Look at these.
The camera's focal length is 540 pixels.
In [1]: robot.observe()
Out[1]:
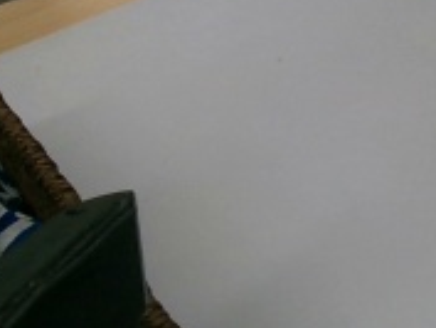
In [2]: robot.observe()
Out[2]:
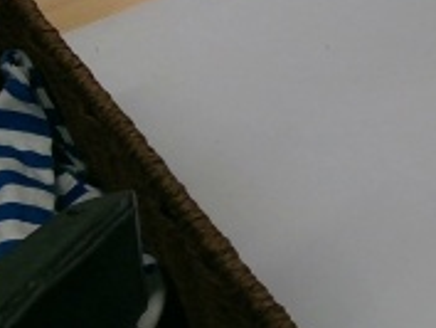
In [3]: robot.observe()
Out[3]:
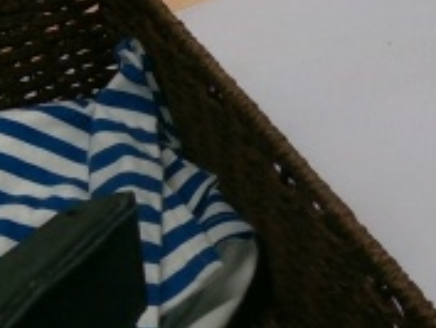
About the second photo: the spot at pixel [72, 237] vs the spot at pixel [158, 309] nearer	spot at pixel [72, 237]
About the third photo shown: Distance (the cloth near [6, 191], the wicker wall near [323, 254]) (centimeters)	17.5
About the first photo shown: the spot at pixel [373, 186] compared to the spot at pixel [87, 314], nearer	spot at pixel [87, 314]
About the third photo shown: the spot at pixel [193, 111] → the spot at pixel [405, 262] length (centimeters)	13.5
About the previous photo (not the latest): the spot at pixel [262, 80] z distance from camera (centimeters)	36.0
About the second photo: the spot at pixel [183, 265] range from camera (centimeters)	17.1
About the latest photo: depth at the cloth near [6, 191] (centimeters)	28.5
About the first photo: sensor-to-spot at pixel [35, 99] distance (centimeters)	36.8
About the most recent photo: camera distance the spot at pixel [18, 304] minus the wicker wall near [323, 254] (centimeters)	-10.9
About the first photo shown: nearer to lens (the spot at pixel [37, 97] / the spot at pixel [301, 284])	spot at pixel [301, 284]
